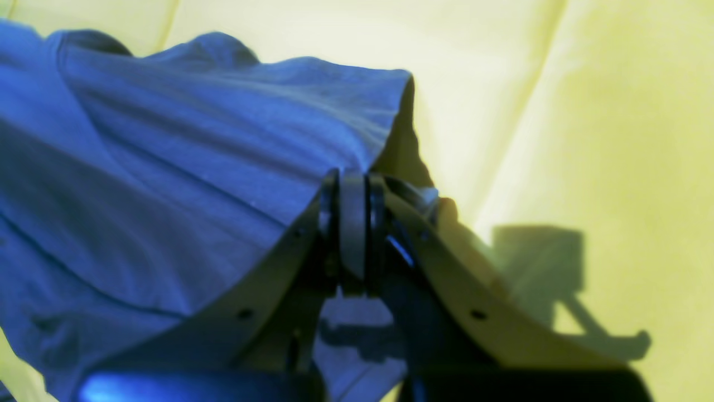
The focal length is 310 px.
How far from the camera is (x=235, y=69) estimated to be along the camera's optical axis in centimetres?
19.6

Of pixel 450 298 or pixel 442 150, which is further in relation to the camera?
pixel 442 150

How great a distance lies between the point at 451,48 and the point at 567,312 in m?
0.162

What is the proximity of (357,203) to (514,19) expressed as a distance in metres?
0.157

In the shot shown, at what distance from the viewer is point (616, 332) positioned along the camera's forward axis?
0.526ft

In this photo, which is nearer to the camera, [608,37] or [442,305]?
[442,305]

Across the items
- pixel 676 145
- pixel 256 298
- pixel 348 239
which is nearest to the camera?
pixel 256 298

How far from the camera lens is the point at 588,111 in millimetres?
165

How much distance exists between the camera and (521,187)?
6.73 inches

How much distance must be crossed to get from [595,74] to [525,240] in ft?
0.320

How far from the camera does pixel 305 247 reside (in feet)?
0.260

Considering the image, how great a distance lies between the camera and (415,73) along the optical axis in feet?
0.601

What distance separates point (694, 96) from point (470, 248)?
13.8 cm

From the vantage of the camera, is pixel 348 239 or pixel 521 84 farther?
pixel 521 84

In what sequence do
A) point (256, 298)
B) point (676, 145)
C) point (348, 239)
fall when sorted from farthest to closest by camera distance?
point (676, 145) → point (348, 239) → point (256, 298)

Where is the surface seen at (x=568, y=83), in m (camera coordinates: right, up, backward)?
(0.116, 0.065, -0.167)

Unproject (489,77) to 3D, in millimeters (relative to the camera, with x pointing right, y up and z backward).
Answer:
(76, 71, -175)

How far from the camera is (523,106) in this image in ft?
0.561

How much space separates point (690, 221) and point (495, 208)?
0.313 feet

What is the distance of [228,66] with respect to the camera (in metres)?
0.198

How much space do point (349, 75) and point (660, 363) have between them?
0.230 metres

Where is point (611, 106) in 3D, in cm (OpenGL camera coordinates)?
(13.6, 5.1, -16.3)

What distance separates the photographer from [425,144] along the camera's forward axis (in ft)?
0.595
